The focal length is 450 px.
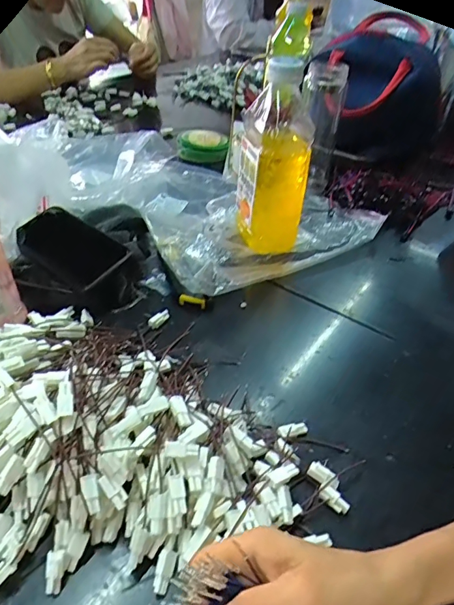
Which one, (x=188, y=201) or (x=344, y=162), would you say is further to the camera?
(x=344, y=162)

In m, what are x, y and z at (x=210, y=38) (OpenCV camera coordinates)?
(-0.069, -1.097, 1.854)

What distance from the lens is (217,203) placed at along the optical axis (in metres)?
0.679

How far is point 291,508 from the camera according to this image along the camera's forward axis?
325 millimetres

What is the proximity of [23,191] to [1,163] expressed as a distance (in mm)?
44

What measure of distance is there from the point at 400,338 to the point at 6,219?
531 millimetres

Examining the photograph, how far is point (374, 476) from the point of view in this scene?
14.42 inches

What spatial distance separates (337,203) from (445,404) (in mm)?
380

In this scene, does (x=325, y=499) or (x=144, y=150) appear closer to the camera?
(x=325, y=499)

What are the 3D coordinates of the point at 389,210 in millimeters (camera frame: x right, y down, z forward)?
(250, -141, 685)

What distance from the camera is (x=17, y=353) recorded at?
1.157 ft

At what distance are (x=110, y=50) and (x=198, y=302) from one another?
782 mm

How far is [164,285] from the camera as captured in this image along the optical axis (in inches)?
21.39

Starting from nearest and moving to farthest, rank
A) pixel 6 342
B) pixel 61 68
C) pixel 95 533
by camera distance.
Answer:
pixel 95 533 < pixel 6 342 < pixel 61 68

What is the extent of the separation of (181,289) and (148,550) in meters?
0.277

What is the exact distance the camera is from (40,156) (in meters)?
0.575

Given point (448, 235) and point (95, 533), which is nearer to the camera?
point (95, 533)

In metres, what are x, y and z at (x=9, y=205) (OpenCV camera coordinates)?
(-0.292, -0.131, 0.599)

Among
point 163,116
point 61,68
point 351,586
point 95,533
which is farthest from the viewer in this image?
point 163,116

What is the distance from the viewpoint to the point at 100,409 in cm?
34.9

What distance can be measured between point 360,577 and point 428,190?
69.5cm

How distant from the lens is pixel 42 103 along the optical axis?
3.469 feet

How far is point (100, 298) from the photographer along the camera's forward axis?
1.647 feet
